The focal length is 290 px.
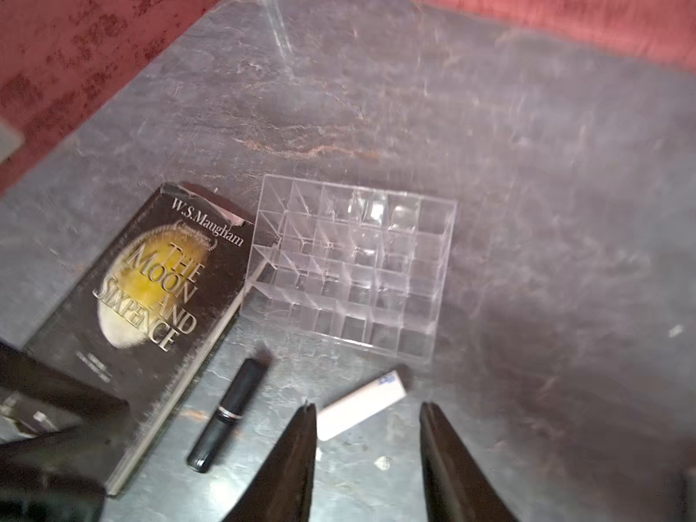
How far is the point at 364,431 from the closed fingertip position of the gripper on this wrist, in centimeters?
14.2

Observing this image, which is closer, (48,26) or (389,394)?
(389,394)

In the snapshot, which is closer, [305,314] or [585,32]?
[305,314]

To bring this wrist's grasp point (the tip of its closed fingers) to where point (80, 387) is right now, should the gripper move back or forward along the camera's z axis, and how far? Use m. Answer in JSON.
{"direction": "forward", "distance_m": 0.032}

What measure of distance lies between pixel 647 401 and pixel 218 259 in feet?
1.143

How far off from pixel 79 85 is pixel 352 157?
414 mm

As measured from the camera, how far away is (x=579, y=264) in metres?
0.239

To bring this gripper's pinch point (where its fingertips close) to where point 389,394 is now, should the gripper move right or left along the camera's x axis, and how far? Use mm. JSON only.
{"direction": "right", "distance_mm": 26}

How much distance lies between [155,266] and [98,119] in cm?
25.8

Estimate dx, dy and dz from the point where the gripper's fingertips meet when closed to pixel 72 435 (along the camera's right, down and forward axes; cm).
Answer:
(-11.7, 1.7, 3.0)

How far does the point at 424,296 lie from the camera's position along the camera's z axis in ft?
0.815

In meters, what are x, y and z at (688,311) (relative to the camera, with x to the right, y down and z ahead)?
(0.265, 0.036, 0.214)

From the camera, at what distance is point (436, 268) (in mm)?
255

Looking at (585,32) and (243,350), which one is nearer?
(243,350)

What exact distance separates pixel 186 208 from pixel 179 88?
7.96 inches

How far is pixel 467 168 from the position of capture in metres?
0.288

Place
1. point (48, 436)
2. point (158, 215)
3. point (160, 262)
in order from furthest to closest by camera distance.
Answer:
point (158, 215) → point (160, 262) → point (48, 436)

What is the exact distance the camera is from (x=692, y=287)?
0.219 metres

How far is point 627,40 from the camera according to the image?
326 millimetres

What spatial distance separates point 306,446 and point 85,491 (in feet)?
0.214

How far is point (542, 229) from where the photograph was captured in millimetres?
254

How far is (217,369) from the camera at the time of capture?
25.3 centimetres

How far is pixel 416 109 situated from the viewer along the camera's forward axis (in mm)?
326

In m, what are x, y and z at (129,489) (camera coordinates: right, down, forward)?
(-0.162, 0.159, 0.230)

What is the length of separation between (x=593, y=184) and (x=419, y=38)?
10.49 inches

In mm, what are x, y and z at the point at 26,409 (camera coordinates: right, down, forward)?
(-249, 108, 243)

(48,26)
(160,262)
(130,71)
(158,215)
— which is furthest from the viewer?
(130,71)
